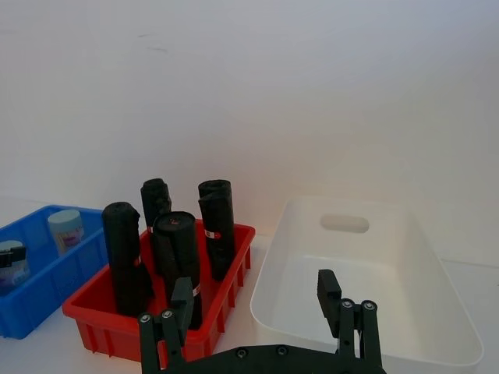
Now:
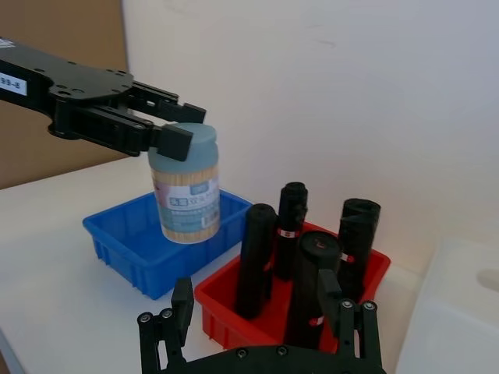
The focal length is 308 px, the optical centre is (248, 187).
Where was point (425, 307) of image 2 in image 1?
[291, 260]
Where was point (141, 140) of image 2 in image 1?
moved
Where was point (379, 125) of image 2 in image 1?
[221, 117]
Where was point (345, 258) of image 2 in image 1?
[212, 236]
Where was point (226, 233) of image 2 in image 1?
[99, 248]
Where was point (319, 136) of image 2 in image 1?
[174, 137]
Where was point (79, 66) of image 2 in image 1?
out of view
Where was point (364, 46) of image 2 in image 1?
[191, 50]
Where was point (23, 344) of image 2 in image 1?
out of view
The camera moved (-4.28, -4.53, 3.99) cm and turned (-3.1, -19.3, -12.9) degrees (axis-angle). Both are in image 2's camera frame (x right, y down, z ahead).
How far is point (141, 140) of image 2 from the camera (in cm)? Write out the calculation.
Same point in image 1: it moved, so can't triangulate
Depth by eye: about 17.3 cm
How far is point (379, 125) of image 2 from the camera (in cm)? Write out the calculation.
Same point in image 1: (221, 117)
Lens distortion: small
With the camera's turn undone = (221, 117) rotated by (3.1, 19.3, 12.9) degrees = (345, 104)
Disparity in x = 345 - 379 = -34 px
Pixels from centre = 345 - 248 = 97 px
Depth = (focal length * move right - pixels from centre * move ahead) / disparity = (308 * (-4.28) - 97 * 3.99) / (-34) = (-1318.24 - 387.03) / (-34) = -1705.27 / (-34) = 50.2 cm
